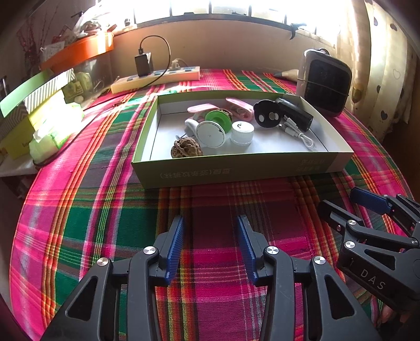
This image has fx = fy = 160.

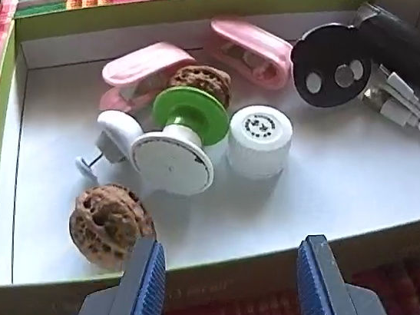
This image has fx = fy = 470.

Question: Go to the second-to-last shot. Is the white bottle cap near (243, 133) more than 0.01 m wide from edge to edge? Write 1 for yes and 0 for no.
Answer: 1

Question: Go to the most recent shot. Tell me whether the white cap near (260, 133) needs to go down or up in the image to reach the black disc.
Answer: Up.

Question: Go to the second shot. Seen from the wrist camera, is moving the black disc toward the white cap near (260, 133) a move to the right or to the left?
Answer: Left.

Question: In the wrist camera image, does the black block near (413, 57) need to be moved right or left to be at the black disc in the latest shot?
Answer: Left.

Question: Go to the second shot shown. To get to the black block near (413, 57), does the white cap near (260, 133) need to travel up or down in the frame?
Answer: Up.

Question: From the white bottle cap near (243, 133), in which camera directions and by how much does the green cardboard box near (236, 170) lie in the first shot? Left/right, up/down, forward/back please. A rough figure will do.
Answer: Left: 0.01 m, down: 0.04 m, back: 0.03 m.

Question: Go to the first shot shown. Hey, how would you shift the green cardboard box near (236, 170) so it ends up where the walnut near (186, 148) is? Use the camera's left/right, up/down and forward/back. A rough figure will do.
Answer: Left: 0.04 m, up: 0.02 m, forward: 0.01 m.

